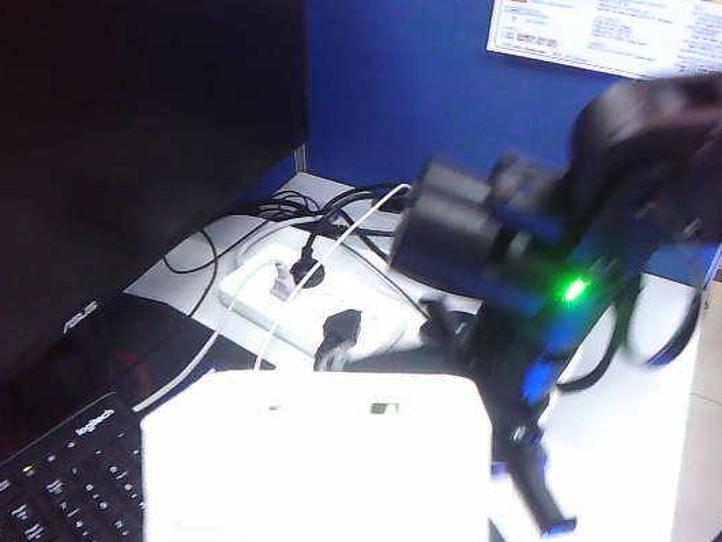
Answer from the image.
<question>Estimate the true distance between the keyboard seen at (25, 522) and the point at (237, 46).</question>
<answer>About 0.380 m, straight-line.</answer>
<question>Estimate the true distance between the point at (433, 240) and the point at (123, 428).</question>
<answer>About 0.350 m, straight-line.</answer>
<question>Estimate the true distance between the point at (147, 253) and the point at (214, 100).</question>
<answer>About 0.127 m, straight-line.</answer>
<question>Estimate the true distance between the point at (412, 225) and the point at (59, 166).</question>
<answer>About 0.227 m, straight-line.</answer>
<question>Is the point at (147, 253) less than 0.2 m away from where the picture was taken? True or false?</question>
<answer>False</answer>
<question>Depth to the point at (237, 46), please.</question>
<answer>I'd estimate 0.481 m.</answer>
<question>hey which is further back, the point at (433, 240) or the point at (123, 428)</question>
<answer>Probably the point at (123, 428).</answer>
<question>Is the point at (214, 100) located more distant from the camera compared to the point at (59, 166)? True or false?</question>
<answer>True</answer>
